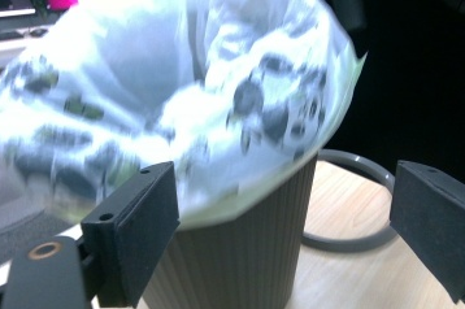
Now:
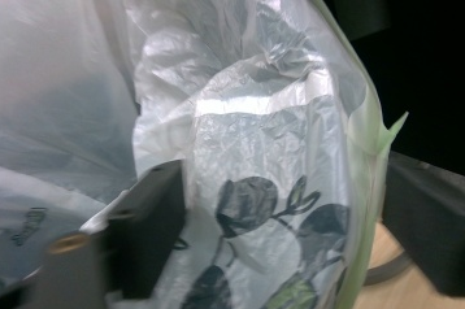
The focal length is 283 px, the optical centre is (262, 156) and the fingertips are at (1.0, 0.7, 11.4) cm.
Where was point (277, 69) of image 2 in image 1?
[300, 29]
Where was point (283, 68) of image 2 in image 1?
[304, 27]
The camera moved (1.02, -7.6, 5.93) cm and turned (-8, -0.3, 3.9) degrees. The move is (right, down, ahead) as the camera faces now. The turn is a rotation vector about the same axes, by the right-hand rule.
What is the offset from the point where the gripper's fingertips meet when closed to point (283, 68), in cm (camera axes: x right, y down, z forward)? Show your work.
Same point in image 1: (304, 27)
Lens distortion: small
Corrected for the turn = (304, 27) rotated by (8, 0.3, -3.9) degrees = (298, -27)
Parallax in y = -27 - 68 = -95 px
Pixels from centre = -27 - 156 = -183 px
Depth = (focal length * move down - pixels from centre * move ahead) / parallax = (283 * (-7.6) - (-183) * 5.93) / (-95) = (-2150.8 - (-1085.19)) / (-95) = -1065.61 / (-95) = 11.2 cm
Right of the camera = (x - centre x) * depth / focal length = (283 - 262) * 11.2 / 283 = 0.8 cm
Down from the camera = (y - centre y) * depth / focal length = (68 - 156) * 11.2 / 283 = -3.5 cm
From the fingertips = (right, down, depth) - fingertips = (0.8, -3.5, 11.2) - (1.0, 0.7, 11.4) = (-0.2, -4.2, -0.2) cm
If I closed now, would that point be between the fingertips? no
